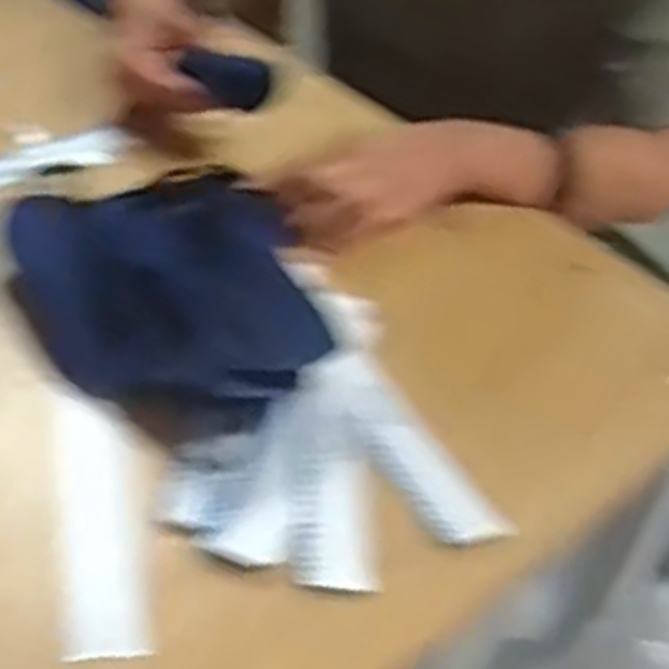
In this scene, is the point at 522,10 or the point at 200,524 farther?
the point at 522,10

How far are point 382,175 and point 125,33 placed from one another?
242mm

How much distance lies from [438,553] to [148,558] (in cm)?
15.3

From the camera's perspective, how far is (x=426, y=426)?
70.8 centimetres

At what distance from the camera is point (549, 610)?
1.021m

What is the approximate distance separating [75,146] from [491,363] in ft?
1.138

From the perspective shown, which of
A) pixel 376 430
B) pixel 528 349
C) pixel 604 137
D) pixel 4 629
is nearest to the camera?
pixel 4 629

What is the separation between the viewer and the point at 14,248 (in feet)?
2.448

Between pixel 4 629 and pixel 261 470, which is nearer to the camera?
pixel 4 629

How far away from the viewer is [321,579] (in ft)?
1.961

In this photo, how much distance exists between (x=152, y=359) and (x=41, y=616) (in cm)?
17.0

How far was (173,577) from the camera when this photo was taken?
57.7 centimetres

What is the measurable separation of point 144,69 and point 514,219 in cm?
30.5

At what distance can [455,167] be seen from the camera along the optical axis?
877 mm

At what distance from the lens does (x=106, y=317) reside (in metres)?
0.695

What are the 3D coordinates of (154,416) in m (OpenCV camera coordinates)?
(-0.105, 0.048, 0.664)

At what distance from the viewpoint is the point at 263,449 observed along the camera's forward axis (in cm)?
65.2

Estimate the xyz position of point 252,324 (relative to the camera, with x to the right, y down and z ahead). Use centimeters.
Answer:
(-4.9, -0.6, 67.8)

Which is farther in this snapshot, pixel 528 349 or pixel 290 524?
pixel 528 349

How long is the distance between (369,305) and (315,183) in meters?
0.108

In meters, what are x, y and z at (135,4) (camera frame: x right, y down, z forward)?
(-0.169, -0.282, 0.952)

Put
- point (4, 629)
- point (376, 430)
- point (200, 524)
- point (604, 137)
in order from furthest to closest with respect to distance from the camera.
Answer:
point (604, 137)
point (376, 430)
point (200, 524)
point (4, 629)

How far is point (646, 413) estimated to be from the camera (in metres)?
0.743
